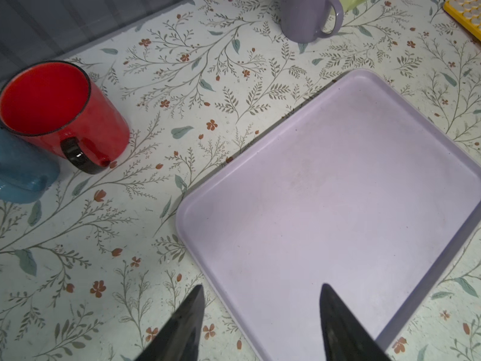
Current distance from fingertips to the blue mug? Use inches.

11.8

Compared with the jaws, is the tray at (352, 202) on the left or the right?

right

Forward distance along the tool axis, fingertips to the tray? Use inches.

6.8

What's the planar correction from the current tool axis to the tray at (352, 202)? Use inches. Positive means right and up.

5.0, -2.4

